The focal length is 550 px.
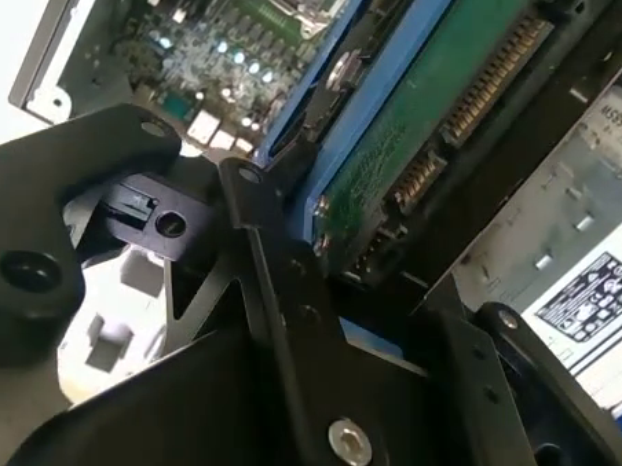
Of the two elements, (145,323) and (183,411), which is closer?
(183,411)

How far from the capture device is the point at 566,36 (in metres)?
0.089

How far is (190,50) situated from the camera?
0.424 meters

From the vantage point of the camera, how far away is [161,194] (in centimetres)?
10.7

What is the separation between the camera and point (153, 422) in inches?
2.62

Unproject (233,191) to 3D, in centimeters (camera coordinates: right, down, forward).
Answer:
(-1.6, -0.8, 11.0)

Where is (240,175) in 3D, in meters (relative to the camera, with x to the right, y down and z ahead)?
(-0.015, -0.012, 0.117)

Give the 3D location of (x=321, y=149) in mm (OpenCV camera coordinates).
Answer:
(3, -23, 146)

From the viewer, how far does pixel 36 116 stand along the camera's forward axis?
30.2 centimetres

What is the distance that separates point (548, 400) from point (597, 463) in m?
0.014

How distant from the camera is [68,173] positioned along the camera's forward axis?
8.8 cm

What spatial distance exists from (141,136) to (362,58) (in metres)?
0.073

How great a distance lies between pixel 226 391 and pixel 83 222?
1.68 inches

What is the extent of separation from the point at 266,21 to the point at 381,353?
368 mm

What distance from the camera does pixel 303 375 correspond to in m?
0.073

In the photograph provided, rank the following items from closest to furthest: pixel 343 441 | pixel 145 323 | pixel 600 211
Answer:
pixel 343 441, pixel 600 211, pixel 145 323

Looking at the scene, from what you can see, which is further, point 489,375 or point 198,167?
point 198,167

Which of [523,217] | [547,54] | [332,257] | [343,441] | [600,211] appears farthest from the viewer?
[523,217]

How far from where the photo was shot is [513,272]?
1.336 ft

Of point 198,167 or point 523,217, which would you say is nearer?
point 198,167

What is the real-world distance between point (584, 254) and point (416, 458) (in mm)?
317

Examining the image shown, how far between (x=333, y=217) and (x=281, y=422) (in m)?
0.062

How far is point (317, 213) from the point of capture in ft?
0.431
